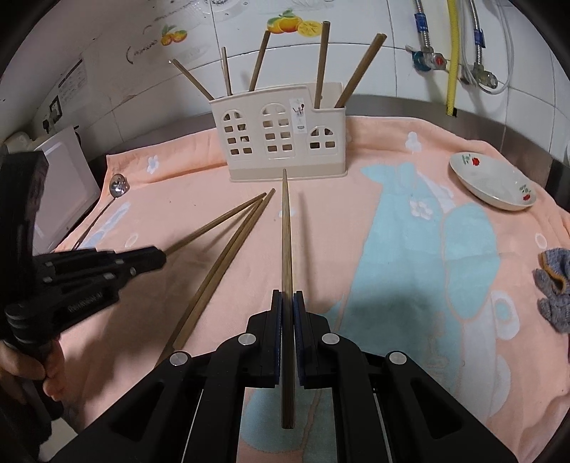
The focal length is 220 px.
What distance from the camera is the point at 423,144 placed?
0.334m

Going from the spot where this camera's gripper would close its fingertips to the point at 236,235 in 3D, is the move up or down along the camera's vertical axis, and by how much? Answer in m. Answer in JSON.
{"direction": "up", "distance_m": 0.044}

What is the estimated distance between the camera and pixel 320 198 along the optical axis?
0.281 meters

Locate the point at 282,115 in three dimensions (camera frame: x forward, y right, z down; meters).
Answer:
(0.260, -0.003, -0.169)

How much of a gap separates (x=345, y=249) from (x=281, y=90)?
21.3cm

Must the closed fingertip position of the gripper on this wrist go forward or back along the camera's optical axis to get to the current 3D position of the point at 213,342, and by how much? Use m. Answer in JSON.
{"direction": "forward", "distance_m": 0.025}

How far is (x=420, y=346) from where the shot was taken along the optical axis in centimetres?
12.6

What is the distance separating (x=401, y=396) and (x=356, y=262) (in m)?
0.156

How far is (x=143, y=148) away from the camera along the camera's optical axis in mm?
408

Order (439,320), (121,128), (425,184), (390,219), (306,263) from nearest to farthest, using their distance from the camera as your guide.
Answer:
(439,320), (306,263), (390,219), (425,184), (121,128)

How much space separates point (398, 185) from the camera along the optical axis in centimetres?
28.5

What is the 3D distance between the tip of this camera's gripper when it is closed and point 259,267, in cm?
8.2

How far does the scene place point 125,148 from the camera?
414 millimetres

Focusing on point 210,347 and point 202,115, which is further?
point 202,115

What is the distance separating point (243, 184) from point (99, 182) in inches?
19.67

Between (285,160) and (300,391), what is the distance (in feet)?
0.948

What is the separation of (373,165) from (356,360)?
1.138 feet

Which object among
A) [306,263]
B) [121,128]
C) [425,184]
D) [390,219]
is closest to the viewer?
[306,263]

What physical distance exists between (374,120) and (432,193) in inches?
6.76

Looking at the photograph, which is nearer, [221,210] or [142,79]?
[221,210]

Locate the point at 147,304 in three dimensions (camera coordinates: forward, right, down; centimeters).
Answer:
(18.6, -14.0, 6.4)

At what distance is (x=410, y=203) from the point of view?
251 mm

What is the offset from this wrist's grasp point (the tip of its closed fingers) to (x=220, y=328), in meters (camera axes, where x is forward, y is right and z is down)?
(0.034, -0.053, 0.033)

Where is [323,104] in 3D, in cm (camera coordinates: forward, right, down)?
(24.8, 5.2, -18.3)

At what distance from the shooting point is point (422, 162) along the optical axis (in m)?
0.330

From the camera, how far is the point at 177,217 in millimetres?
296
